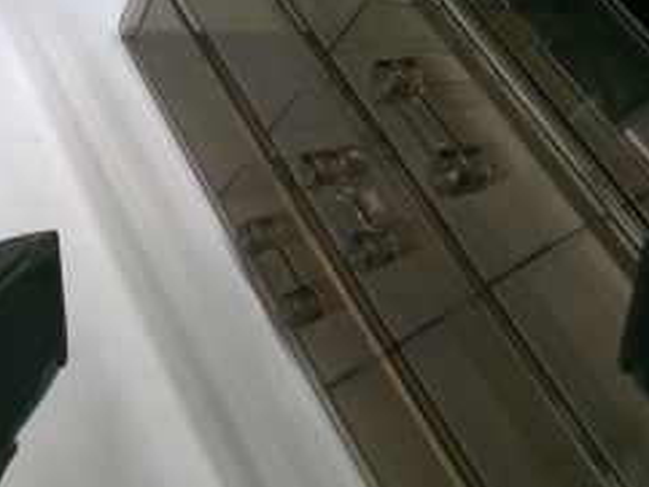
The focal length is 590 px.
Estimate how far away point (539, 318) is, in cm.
12.6
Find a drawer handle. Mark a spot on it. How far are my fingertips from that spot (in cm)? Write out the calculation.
Where the fingertips would meet: pixel (328, 241), depth ≈ 11.2 cm
Drawer handle: pixel (259, 230), depth ≈ 17.6 cm
Forward = object depth − fingertip depth = 17.6 − 11.2 = 6.4 cm
Right of the fingertips ≈ -1.5 cm
Down from the fingertips ≈ 0.0 cm
Distance = √(forward² + right² + down²) = √(6.4² + (-1.5)² + 0.0²) = 6.6 cm
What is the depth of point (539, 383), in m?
0.128
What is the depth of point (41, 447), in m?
0.136
